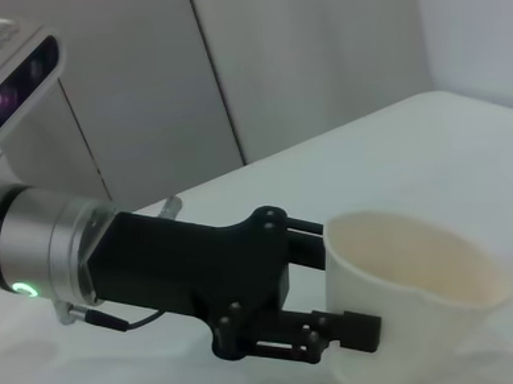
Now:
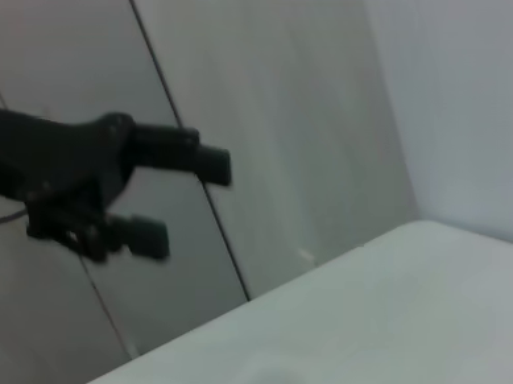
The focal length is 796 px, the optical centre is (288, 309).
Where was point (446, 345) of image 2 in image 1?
[445, 204]
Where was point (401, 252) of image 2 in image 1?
[408, 121]
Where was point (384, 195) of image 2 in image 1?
[397, 81]
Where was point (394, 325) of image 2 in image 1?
[395, 186]
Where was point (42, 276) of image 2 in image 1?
[46, 156]
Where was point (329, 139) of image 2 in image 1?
[344, 19]
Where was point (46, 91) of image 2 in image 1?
out of view
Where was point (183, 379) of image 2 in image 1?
hidden
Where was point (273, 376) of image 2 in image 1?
hidden
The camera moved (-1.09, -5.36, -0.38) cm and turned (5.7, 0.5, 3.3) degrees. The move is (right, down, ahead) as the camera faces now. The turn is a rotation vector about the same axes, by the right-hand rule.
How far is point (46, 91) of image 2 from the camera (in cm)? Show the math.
In image 1: out of view, so can't triangulate
Depth: about 162.9 cm
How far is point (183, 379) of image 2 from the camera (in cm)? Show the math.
In image 1: hidden, so can't triangulate
Depth: about 70.2 cm
